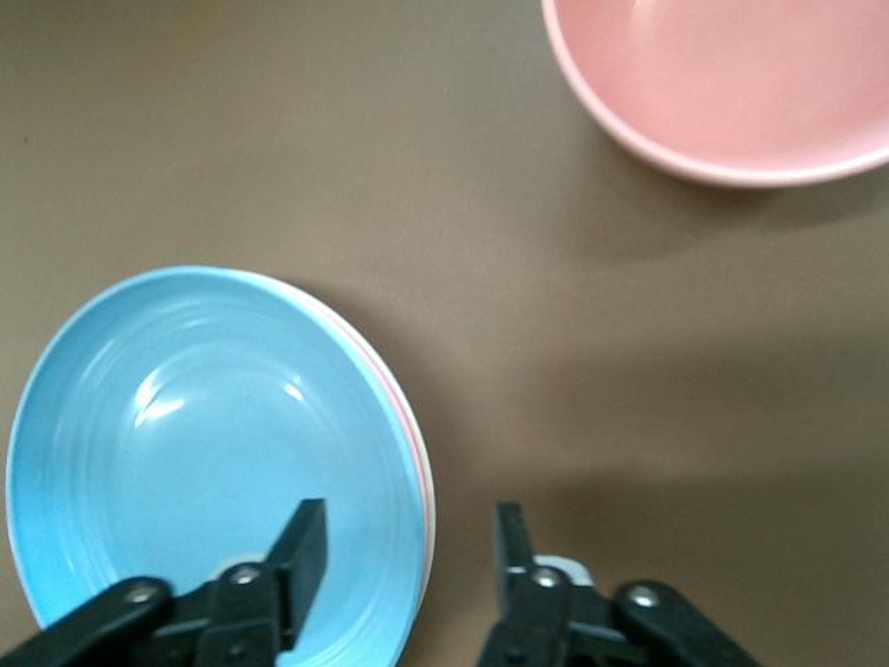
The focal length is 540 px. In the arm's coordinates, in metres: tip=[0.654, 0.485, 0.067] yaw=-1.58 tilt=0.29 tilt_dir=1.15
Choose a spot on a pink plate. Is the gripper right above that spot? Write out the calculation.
Pink plate: at (413, 442)
Where the gripper would land: (463, 474)
Gap right in the image ≈ -0.012 m
Gap up in the image ≈ 0.019 m
Image right, in the arm's axes = (cos(yaw), sin(yaw)) = (cos(-1.58), sin(-1.58)) = (-0.009, -1.000)
Image up, in the arm's axes = (-sin(yaw), cos(yaw)) = (1.000, -0.009)
Move = gap right * image right + gap up * image up = -0.012 * (-0.009, -1.000) + 0.019 * (1.000, -0.009) = (0.019, 0.012) m
Goal = tip + move = (0.654, 0.485) + (0.019, 0.012) = (0.673, 0.497) m
Distance to move = sqrt(0.019^2 + 0.012^2) = 0.022 m
Lined up (within 0.02 m)? 0.022 >= 0.02, so no
